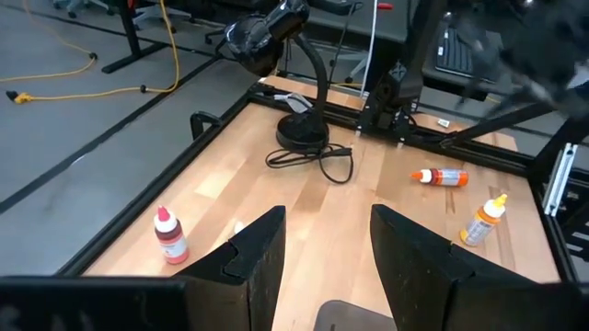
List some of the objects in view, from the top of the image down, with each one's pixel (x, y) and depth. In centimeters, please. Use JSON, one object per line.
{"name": "black desk lamp", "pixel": [256, 40], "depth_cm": 57.7}
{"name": "orange glue bottle", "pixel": [451, 177], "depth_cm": 63.4}
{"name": "yellow glue bottle", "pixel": [489, 215], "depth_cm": 48.7}
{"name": "red glue bottle", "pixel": [173, 244], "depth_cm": 42.7}

